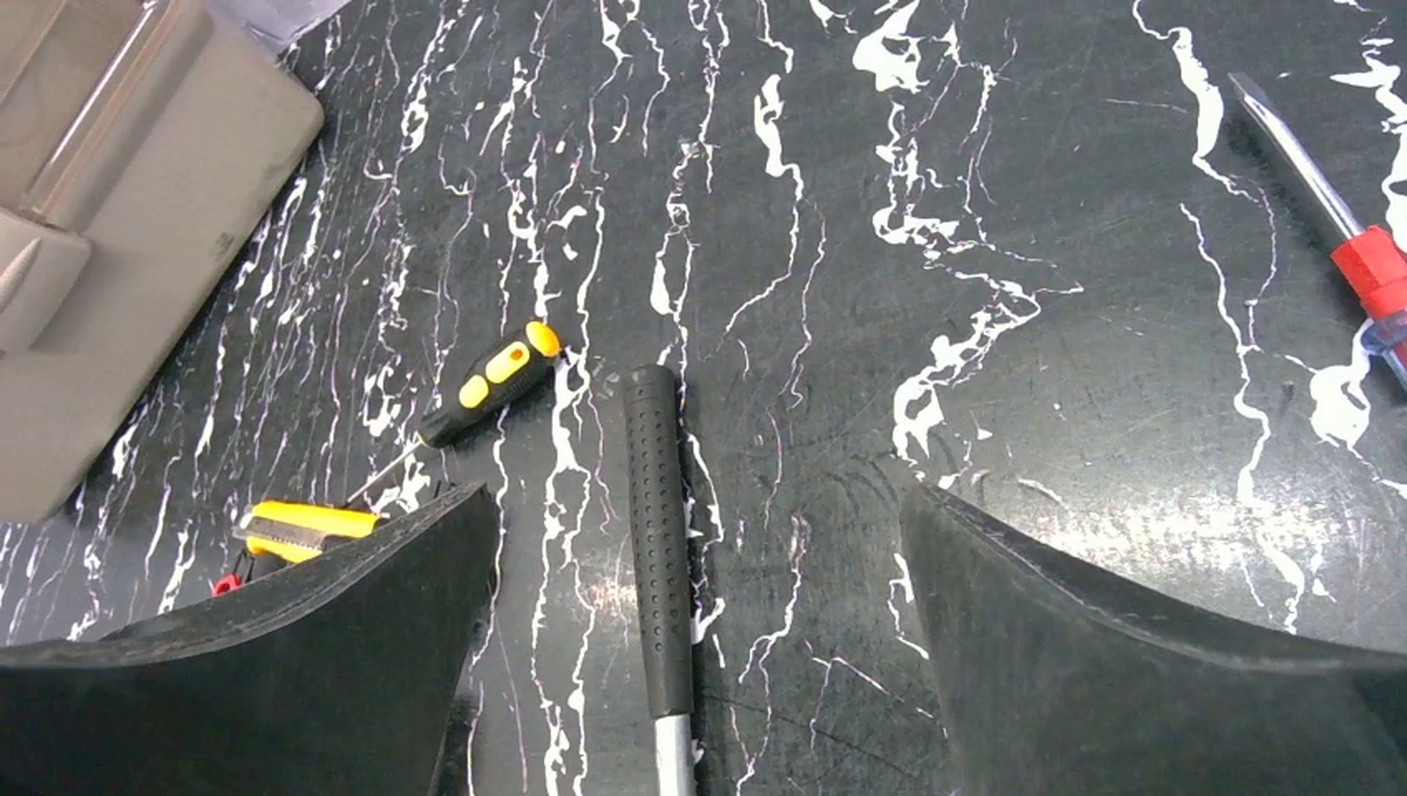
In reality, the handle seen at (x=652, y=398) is 1.9 centimeters wide.
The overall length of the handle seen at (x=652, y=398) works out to 12.4 centimeters.
